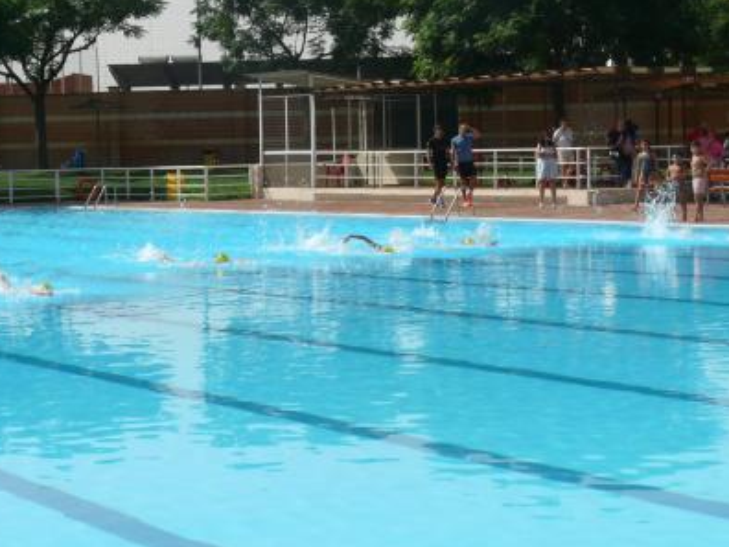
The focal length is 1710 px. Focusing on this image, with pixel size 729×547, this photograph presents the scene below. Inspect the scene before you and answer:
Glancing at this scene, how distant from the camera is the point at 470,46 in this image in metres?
44.9

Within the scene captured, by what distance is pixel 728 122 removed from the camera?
128 feet

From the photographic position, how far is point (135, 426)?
30.8ft

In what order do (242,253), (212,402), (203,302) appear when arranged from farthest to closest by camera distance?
(242,253)
(203,302)
(212,402)

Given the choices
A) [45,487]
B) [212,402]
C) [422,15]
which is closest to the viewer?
[45,487]

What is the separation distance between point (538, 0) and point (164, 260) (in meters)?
24.3

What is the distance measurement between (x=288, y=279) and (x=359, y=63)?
3911 centimetres

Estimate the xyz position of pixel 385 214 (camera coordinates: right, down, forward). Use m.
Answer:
(0.37, -1.02, 29.61)

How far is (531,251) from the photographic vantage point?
21724 mm

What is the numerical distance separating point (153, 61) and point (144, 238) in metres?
31.9

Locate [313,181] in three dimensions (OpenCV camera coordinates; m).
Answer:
(-1.06, -1.92, 35.64)

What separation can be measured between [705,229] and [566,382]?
13.9m

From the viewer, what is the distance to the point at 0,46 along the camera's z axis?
47932 mm

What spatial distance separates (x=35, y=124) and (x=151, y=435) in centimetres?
4731

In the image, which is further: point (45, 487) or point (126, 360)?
point (126, 360)

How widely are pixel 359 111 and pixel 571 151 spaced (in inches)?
288

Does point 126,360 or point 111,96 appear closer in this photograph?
point 126,360

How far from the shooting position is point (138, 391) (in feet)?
34.8

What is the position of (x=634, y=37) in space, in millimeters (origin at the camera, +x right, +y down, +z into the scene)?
(7167, -6269, 45733)

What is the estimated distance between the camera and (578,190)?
30620 mm

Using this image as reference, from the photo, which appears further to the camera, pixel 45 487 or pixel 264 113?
pixel 264 113

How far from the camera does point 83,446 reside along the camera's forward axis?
28.9 ft

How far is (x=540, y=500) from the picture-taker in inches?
295
